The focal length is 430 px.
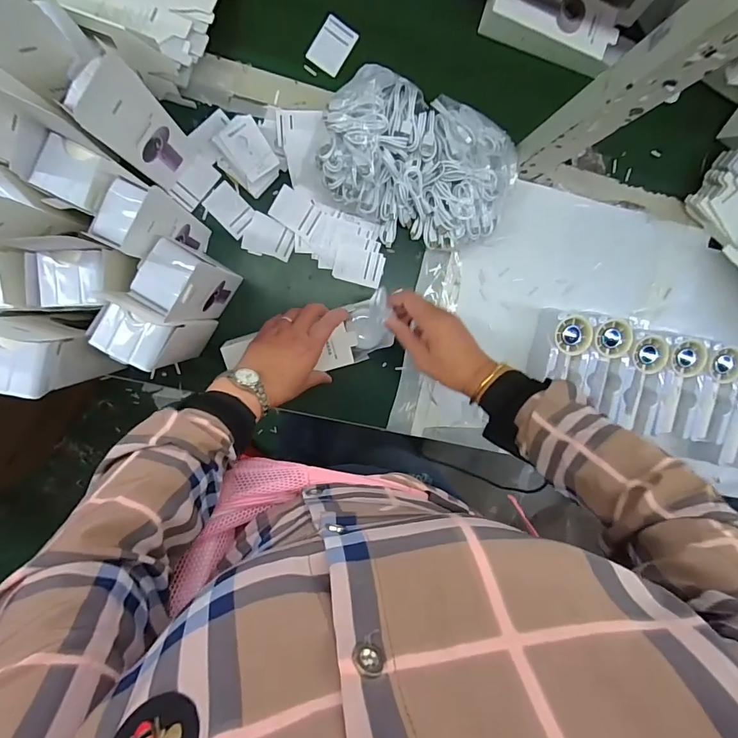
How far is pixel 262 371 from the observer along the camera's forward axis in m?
0.48

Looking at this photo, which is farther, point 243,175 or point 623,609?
point 243,175

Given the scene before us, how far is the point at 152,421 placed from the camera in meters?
0.37

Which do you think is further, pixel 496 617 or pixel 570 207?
pixel 570 207

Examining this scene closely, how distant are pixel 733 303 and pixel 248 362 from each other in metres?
0.74

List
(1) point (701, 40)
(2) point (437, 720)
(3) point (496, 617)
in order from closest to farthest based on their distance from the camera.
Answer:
(2) point (437, 720) → (3) point (496, 617) → (1) point (701, 40)

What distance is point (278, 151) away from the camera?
58.3 centimetres

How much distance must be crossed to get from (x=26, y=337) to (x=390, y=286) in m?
0.43

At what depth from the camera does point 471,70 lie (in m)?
0.71

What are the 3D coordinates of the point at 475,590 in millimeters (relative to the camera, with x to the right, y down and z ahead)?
(47, 98, 190)

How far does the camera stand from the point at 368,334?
57.9cm

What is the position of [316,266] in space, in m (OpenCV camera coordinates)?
(-0.074, -0.146, 0.615)

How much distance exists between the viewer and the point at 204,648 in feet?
0.58

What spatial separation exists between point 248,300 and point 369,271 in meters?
0.18

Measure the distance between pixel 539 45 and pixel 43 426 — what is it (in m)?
1.34

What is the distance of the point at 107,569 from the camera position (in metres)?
0.27

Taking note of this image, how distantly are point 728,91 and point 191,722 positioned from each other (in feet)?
3.16

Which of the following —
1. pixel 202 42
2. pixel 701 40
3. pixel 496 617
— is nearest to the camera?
pixel 496 617

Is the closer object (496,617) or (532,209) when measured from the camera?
(496,617)

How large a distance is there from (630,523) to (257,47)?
68.9 cm

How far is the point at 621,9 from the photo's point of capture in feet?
1.97

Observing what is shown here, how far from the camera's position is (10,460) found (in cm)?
103.8

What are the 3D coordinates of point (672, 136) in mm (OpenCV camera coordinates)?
(474, -363, 674)
